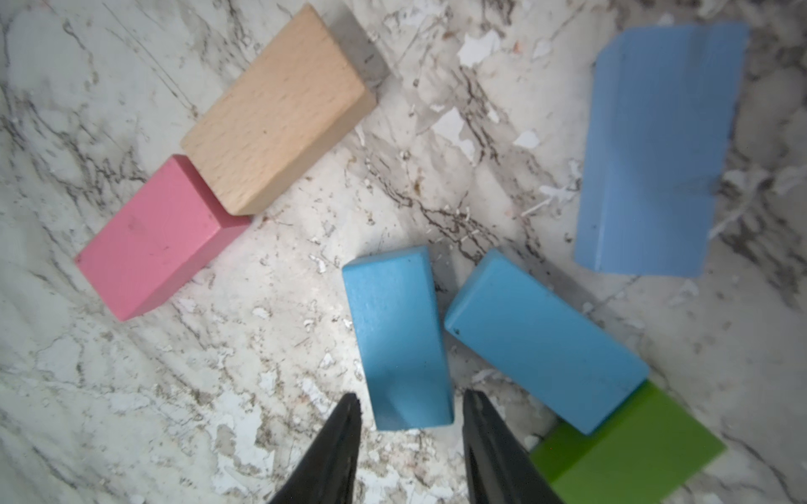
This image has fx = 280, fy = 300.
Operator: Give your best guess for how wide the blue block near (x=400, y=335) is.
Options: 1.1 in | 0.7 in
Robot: 1.1 in
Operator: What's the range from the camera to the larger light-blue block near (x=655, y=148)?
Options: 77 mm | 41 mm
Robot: 77 mm
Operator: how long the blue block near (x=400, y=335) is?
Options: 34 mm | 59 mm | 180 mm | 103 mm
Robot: 59 mm
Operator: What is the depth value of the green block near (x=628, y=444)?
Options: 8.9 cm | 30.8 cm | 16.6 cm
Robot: 8.9 cm
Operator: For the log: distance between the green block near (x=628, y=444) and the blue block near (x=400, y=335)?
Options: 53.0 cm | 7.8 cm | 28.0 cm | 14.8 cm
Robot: 7.8 cm
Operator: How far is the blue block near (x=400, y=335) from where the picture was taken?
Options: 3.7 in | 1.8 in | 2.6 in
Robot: 3.7 in
